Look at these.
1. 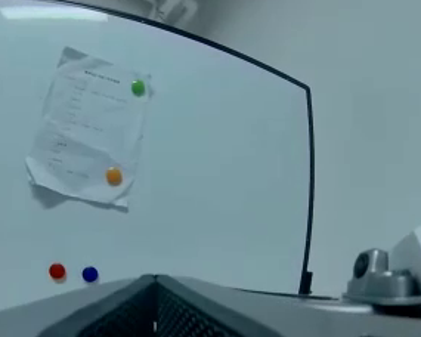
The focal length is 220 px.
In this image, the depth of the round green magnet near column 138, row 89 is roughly 44 cm.
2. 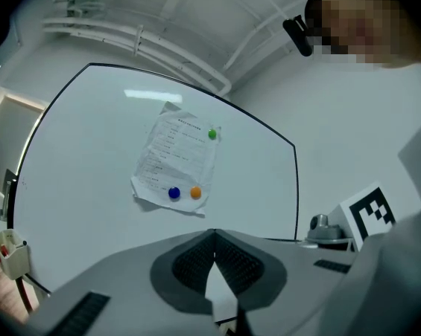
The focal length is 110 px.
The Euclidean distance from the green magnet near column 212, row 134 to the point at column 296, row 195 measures 53 cm.
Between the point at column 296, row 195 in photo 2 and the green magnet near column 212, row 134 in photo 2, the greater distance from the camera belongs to the point at column 296, row 195 in photo 2.
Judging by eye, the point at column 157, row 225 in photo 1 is 42 cm from the camera.
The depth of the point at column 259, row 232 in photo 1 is 54 cm.
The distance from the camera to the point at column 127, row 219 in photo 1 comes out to 40 cm.
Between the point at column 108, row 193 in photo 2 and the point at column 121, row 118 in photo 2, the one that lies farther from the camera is the point at column 121, row 118 in photo 2.
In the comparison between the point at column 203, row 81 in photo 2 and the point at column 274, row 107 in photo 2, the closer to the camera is the point at column 274, row 107 in photo 2.
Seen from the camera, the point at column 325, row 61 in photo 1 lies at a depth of 91 cm.
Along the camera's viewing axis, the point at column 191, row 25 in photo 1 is 176 cm out.
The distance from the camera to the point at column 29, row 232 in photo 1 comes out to 30 cm.
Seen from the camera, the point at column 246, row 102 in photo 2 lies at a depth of 152 cm.
